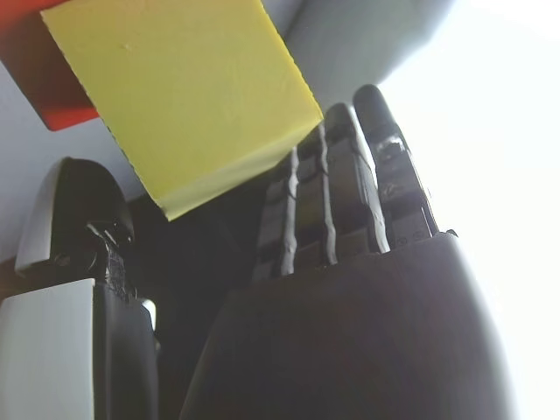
Query: Pixel (115, 83) is how far from the camera?
Result: Around 8.1cm.
Query: Range to pixel (273, 57)?
Result: Around 9.0cm.
Query: How much distance lies between pixel (192, 91) and pixel (151, 94), point to point?
Result: Around 1.2cm.
Query: Pixel (233, 27) from pixel (115, 83), distance?
Result: Around 3.9cm.
Query: Would you say pixel (45, 37) sits under 4cm away from the camera?
Result: No.
